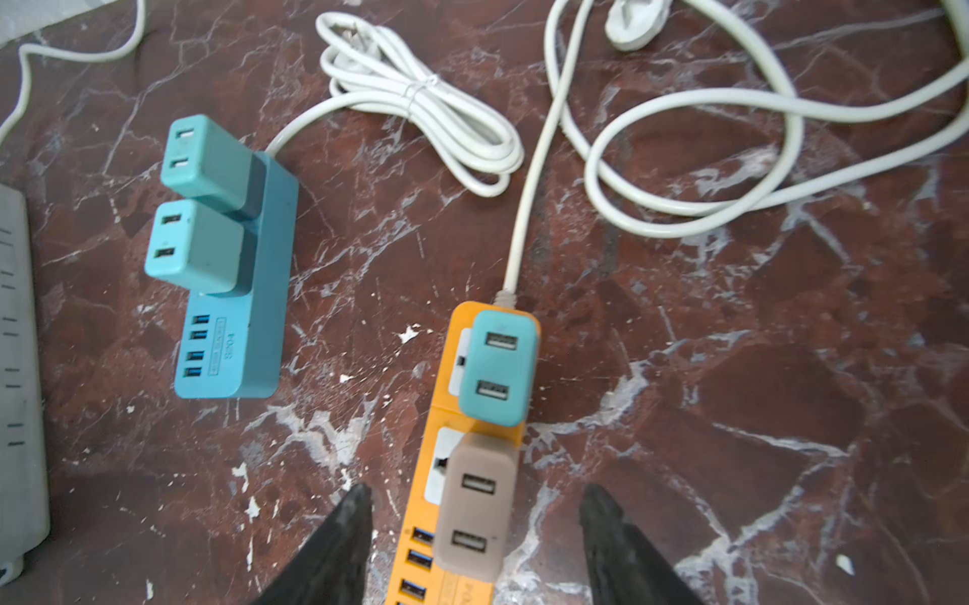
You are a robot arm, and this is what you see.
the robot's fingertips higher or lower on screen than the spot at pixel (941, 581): Higher.
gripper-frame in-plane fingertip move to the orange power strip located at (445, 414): Left: 1.5 cm; down: 3.9 cm.
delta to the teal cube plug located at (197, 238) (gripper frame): Left: 15.0 cm; up: 3.6 cm; forward: 11.5 cm.
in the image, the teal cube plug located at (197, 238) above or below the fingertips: Above.
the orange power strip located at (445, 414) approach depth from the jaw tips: 7.3 cm.
